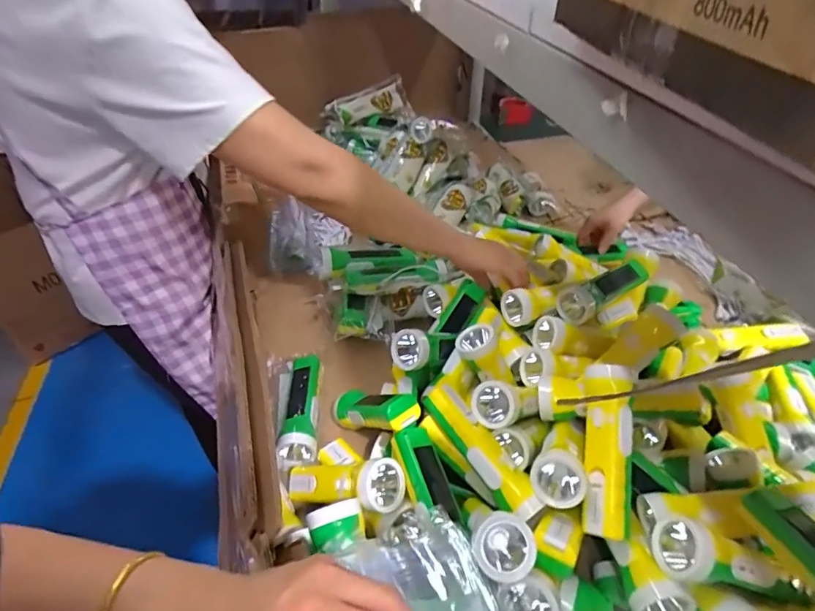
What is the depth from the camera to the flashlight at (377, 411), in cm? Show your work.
Edge pixels: (333, 408), (421, 414)
Actual span parallel to the image plane ≈ 11.4 cm
Apparent span = √((421 - 333)² + (414 - 408)²) = 88 px
Focal length ≈ 460 px
Distance from the camera = focal length · actual span / apparent span = 460 · 11.4 / 88 = 59.6 cm
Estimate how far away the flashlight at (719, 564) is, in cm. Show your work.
Edge pixels: (656, 523), (807, 601)
Actual span parallel to the image plane ≈ 15.1 cm
Apparent span = √((807 - 656)² + (601 - 523)²) = 170 px
Distance from the camera = focal length · actual span / apparent span = 460 · 15.1 / 170 = 40.9 cm
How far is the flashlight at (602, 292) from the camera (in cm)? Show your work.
Edge pixels: (560, 317), (639, 262)
Actual span parallel to the image plane ≈ 14.0 cm
Apparent span = √((639 - 560)² + (317 - 262)²) = 96 px
Distance from the camera = focal length · actual span / apparent span = 460 · 14.0 / 96 = 67.1 cm
